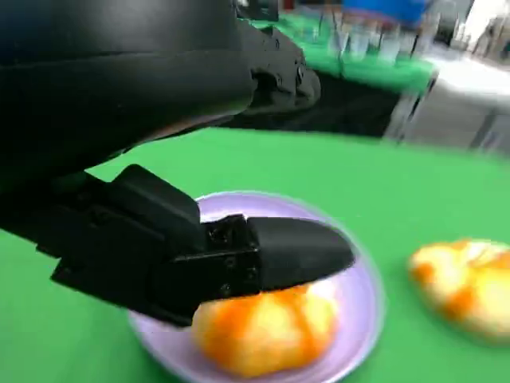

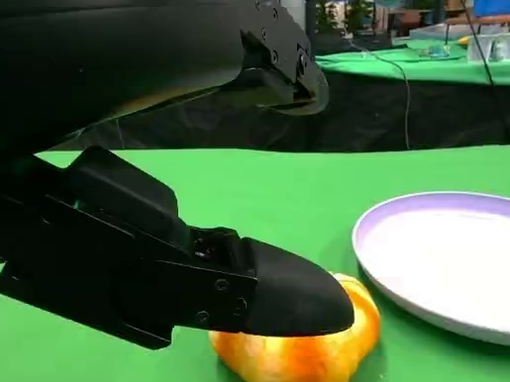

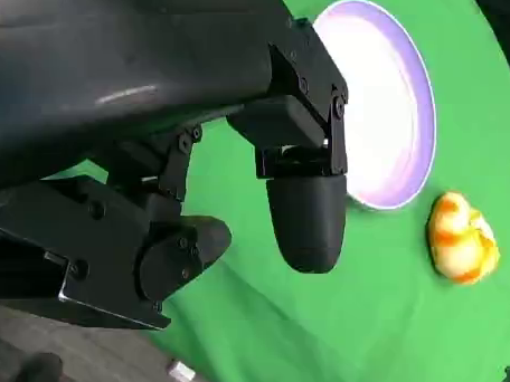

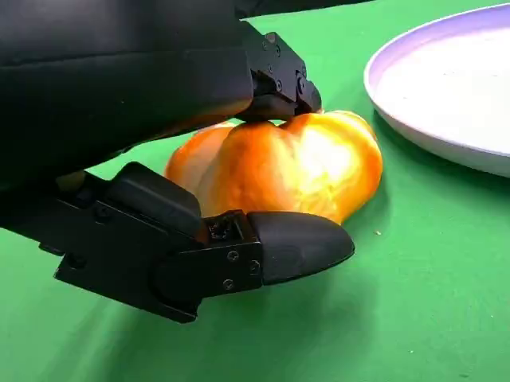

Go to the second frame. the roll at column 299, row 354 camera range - 0.207 m
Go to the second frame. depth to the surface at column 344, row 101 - 0.944 m
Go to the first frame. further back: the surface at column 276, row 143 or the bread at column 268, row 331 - the surface at column 276, row 143
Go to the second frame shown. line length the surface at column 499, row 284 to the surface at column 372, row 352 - 0.124 m
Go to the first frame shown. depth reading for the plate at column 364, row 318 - 0.233 m
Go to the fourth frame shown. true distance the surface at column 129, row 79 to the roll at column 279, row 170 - 0.061 m
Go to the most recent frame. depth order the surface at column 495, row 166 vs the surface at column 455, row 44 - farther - the surface at column 455, row 44
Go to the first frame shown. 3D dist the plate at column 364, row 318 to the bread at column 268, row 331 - 0.086 m
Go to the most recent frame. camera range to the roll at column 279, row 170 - 0.112 m
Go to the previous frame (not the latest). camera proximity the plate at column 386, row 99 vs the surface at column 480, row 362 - the plate at column 386, row 99
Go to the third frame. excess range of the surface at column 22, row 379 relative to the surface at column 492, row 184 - 0.278 m
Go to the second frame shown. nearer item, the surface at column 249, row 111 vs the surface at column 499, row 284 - the surface at column 499, row 284
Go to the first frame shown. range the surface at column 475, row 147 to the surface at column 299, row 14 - 0.916 m
